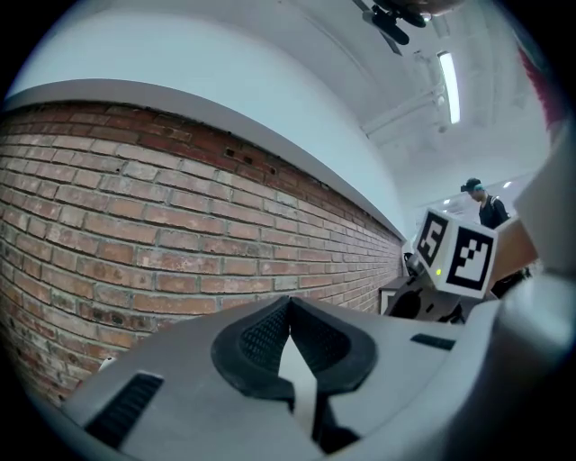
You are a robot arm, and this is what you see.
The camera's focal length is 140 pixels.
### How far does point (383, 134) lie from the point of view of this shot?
Approximately 1.830 m

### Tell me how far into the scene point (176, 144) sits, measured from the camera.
Approximately 0.341 m

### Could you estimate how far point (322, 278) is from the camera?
Approximately 0.652 m

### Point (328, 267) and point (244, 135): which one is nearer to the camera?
Point (244, 135)

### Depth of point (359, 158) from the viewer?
Approximately 1.042 m

